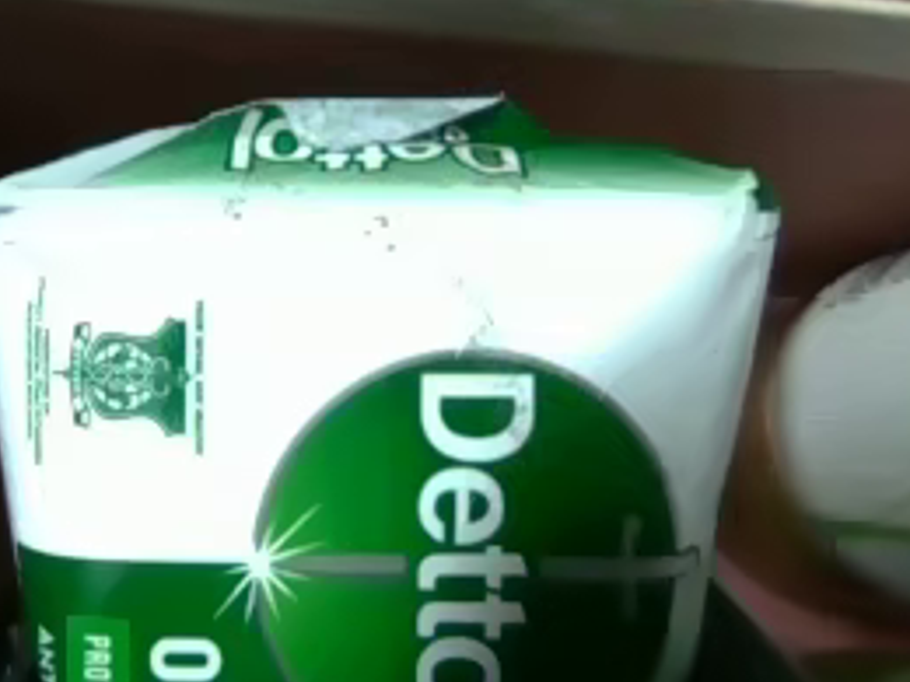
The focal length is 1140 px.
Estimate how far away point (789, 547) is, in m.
0.16
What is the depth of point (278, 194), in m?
0.07
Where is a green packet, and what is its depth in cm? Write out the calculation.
Position in the image: (369, 320)
Opposite edges: (8, 491), (719, 491)
Span in pixels = 719 - 8 = 711 px
Physical span: about 4.6 cm
Depth = focal length * physical span / span in pixels = 1140 * 4.6 / 711 = 7.4 cm
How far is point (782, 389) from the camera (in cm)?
15.3
